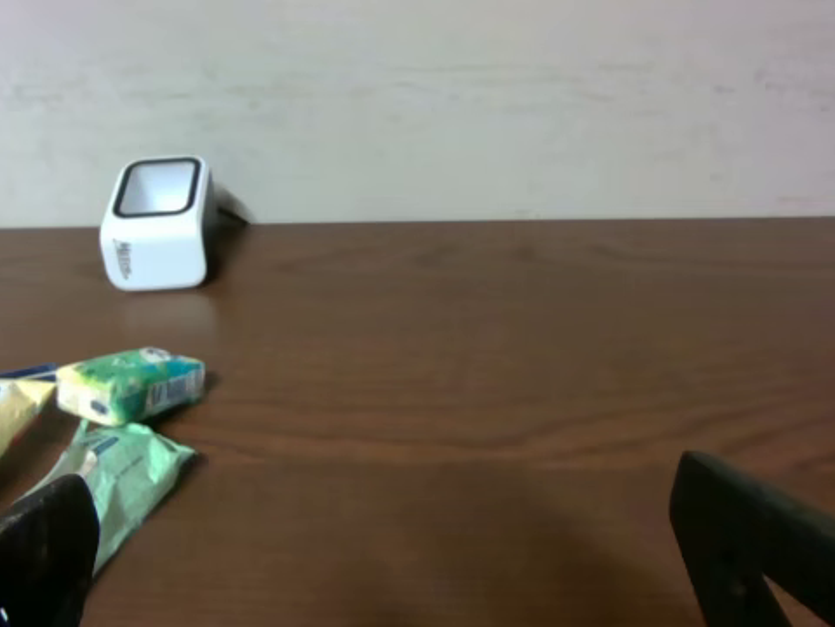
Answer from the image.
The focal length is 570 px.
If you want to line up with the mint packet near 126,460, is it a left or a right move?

Left.

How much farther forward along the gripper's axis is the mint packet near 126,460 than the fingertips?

156 millimeters.

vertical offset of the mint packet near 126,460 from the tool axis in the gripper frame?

117 millimeters down.

